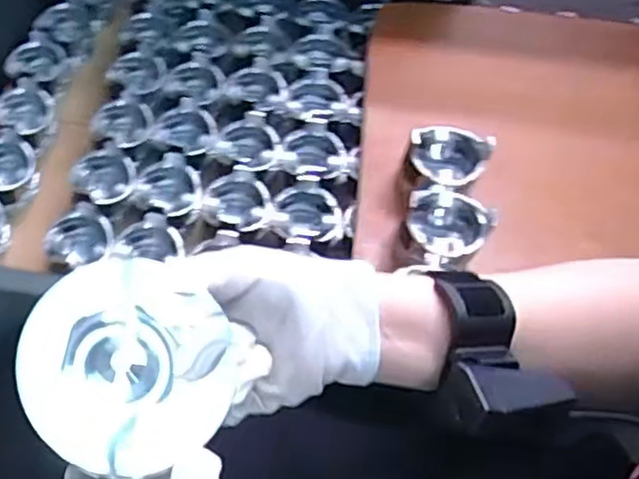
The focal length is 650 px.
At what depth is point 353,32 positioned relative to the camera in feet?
3.500

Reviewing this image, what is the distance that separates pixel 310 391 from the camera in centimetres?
33.8

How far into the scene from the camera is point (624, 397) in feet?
1.292

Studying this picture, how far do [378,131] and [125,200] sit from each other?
35.5 cm

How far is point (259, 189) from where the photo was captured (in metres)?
0.856

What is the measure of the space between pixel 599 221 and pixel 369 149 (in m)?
0.282

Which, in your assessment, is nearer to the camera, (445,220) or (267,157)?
(445,220)

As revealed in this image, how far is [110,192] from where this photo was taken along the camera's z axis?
0.825 metres

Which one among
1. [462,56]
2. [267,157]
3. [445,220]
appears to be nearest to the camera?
[445,220]

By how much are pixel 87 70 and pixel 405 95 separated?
18.88 inches

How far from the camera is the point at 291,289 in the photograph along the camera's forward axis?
31.9 cm

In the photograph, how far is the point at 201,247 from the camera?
785 mm

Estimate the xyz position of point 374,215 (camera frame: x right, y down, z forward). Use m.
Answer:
(0.059, -0.028, 0.827)

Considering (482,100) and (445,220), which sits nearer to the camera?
(445,220)

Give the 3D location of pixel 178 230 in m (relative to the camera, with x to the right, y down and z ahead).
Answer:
(-0.183, -0.012, 0.813)

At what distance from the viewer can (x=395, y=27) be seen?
1.011 m

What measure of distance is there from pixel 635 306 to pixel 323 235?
1.489 feet

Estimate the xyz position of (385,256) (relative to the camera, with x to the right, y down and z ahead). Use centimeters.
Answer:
(6.9, 2.1, 79.6)

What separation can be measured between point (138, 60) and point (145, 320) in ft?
2.593

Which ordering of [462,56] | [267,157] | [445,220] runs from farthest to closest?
[462,56]
[267,157]
[445,220]

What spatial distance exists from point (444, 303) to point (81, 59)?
0.822 meters

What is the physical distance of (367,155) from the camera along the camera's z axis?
0.911m
